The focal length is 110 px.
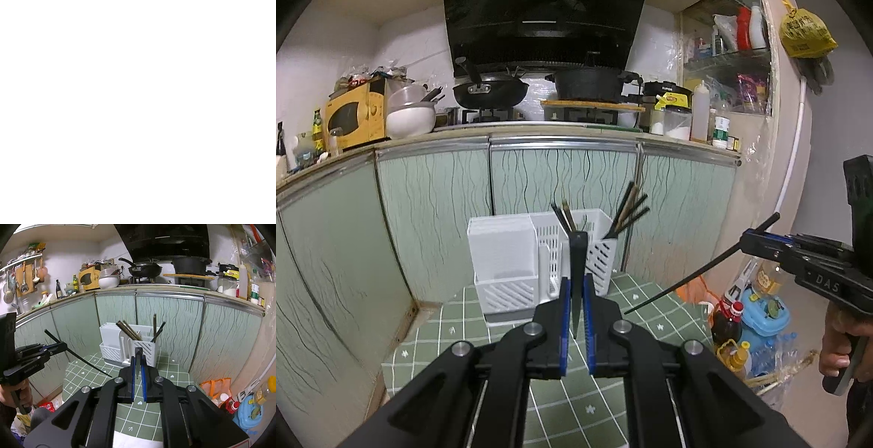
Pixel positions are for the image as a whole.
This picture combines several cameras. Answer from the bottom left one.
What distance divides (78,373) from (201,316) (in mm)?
713

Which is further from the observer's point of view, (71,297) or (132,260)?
(132,260)

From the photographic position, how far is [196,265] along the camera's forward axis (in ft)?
1.865

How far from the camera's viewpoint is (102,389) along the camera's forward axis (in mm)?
68

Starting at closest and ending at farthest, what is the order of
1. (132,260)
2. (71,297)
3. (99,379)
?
(99,379) → (71,297) → (132,260)

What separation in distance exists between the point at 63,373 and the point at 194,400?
3.401 ft

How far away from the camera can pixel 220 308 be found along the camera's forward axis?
0.426 meters

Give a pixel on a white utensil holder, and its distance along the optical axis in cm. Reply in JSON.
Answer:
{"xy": [110, 351], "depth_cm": 43.2}

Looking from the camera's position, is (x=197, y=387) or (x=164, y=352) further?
(x=164, y=352)

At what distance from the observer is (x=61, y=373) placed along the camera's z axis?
0.725m

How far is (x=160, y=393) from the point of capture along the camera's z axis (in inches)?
2.76

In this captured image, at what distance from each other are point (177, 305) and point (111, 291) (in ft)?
1.693

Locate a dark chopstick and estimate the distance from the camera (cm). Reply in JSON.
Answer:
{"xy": [138, 359], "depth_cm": 11.3}

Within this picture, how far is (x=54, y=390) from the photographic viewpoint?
65.0cm

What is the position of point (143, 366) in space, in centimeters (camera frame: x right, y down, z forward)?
(0.7, 3.2, 10.0)

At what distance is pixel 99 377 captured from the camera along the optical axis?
0.412 m

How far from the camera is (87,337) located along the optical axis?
0.951 meters

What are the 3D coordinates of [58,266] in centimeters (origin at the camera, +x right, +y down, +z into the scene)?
(-98.8, -85.6, 84.7)

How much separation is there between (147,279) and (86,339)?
0.855m

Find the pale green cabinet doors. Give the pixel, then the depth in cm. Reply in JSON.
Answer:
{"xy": [117, 310], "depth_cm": 83.7}
